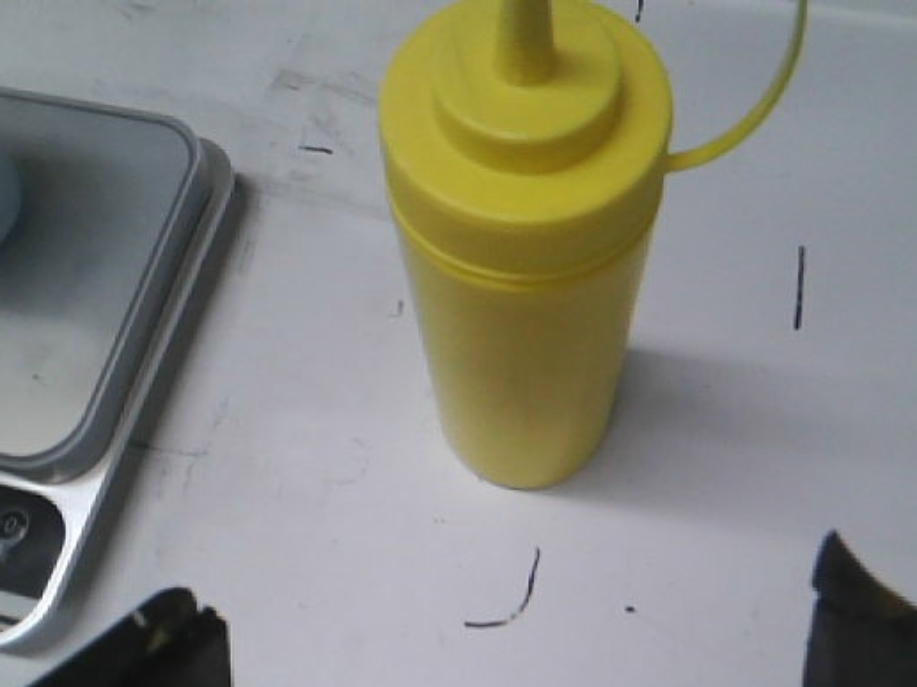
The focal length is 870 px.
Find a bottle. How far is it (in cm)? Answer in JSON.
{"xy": [525, 110], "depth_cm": 16.4}
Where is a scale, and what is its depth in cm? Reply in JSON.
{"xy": [52, 332], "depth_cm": 30.6}
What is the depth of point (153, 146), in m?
0.34
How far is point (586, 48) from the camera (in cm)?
17.0
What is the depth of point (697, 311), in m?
0.34
